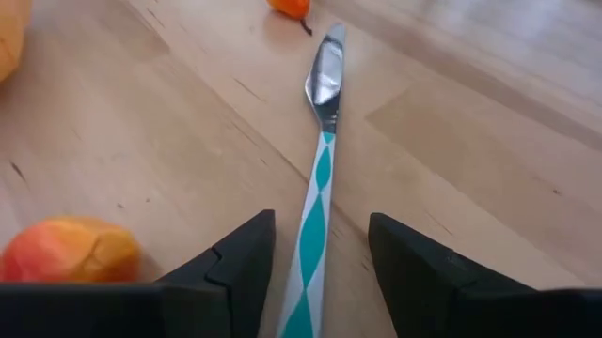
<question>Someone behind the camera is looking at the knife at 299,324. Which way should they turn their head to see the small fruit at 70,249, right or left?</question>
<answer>Left.</answer>
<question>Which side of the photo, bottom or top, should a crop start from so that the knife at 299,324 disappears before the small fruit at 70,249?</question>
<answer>Bottom.</answer>
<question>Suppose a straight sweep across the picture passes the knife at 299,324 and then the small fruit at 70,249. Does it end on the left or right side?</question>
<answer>Left.</answer>
